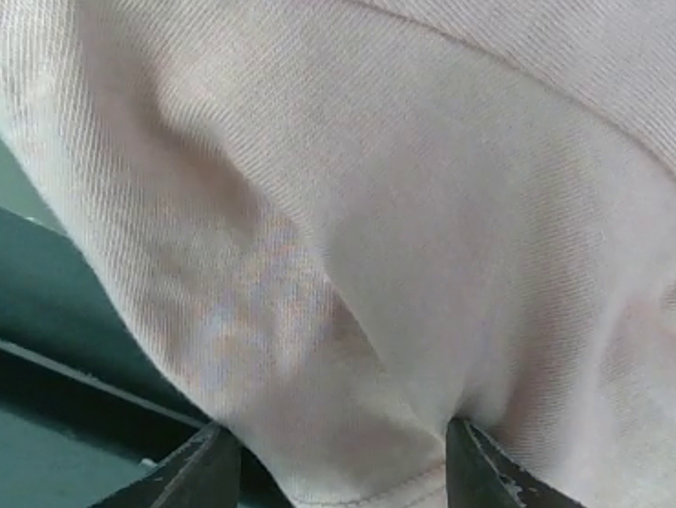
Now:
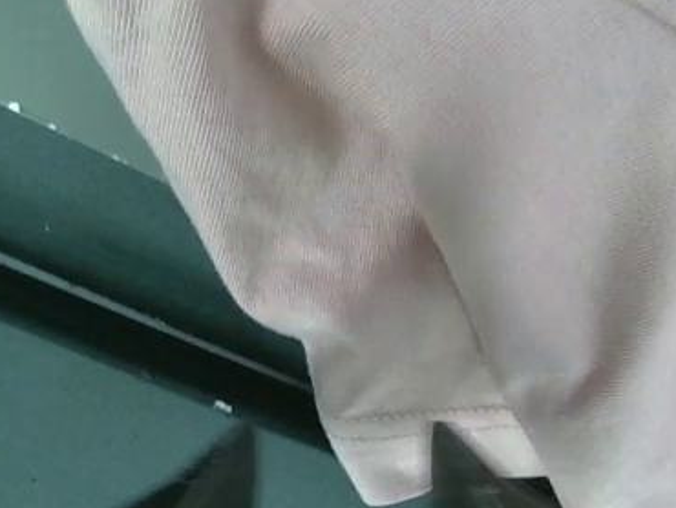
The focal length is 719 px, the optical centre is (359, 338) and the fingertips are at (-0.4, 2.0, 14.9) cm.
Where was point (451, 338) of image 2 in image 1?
[374, 403]
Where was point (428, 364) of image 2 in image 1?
[355, 432]
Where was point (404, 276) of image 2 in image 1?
[326, 344]
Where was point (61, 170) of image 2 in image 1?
out of view
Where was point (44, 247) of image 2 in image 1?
out of view
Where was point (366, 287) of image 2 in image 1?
[290, 355]
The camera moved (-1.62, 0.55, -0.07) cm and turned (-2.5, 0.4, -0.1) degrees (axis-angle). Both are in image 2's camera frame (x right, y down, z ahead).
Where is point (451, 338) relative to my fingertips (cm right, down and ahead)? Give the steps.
Match in image 1: (374, 403)
Lens distortion: small
Without the rotation = (374, 403) rotated by (2.5, -0.4, 0.1) degrees = (369, 371)
Shift in x = 369 - 451 = -82 px
Pixels from centre = 369 - 359 = 10 px
Depth = (focal length × move right - pixels from centre × move ahead) / shift = (719 × (-1.62) - 10 × (-0.07)) / (-82) = (-1164.78 - (-0.7)) / (-82) = -1164.08 / (-82) = 14.2 cm
Right of the camera = (x - centre x) × depth / focal length = (451 - 359) × 14.2 / 719 = 1.8 cm
Down from the camera = (y - centre y) × depth / focal length = (338 - 338) × 14.2 / 719 = 0.0 cm
From the fingertips = (right, down, depth) - fingertips = (1.8, 0.0, 14.2) - (-0.4, 2.0, 14.9) = (2.2, -2.0, -0.7) cm
Would the fingertips close on that exact spot? no
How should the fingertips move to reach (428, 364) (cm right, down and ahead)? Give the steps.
Match in image 1: (355, 432)
Lens distortion: small
Without the rotation = (355, 432) rotated by (2.5, -0.4, 0.1) degrees = (350, 400)
Shift in x = 350 - 428 = -78 px
Pixels from centre = 350 - 359 = -9 px
Depth = (focal length × move right - pixels from centre × move ahead) / shift = (719 × (-1.62) - (-9) × (-0.07)) / (-78) = (-1164.78 - 0.63) / (-78) = -1165.41 / (-78) = 14.9 cm
Right of the camera = (x - centre x) × depth / focal length = (428 - 359) × 14.9 / 719 = 1.4 cm
Down from the camera = (y - centre y) × depth / focal length = (364 - 338) × 14.9 / 719 = 0.5 cm
From the fingertips = (right, down, depth) - fingertips = (1.4, 0.5, 14.9) - (-0.4, 2.0, 14.9) = (1.8, -1.5, 0.0) cm
Would the fingertips close on that exact spot? maybe
